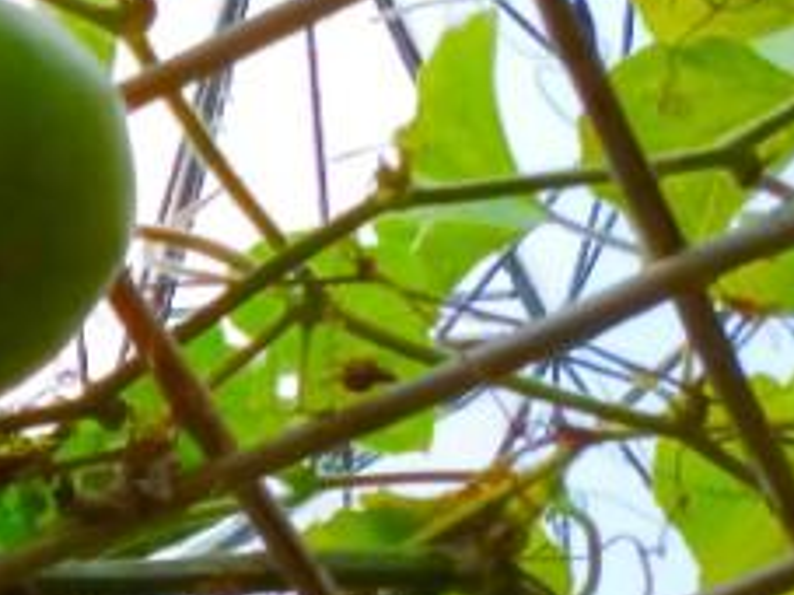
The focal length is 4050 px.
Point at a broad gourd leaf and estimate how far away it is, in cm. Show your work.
Position in the image: (704, 120)
Edge pixels: (676, 47), (736, 211)
Apparent size = sqrt((736 - 676)^2 + (211 - 47)^2) = 175 px
Physical size: about 8.1 cm
Distance from the camera = focal length * physical size / apparent size = 4050 * 8.1 / 175 = 187.5 cm
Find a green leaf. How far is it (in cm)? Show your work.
Position in the image: (456, 159)
Edge pixels: (438, 295), (484, 8)
Apparent size = sqrt((484 - 438)^2 + (295 - 8)^2) = 291 px
Physical size: about 13.9 cm
Distance from the camera = focal length * physical size / apparent size = 4050 * 13.9 / 291 = 193.5 cm
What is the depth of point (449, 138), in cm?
194.5
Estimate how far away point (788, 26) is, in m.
1.908
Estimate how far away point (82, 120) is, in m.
1.378
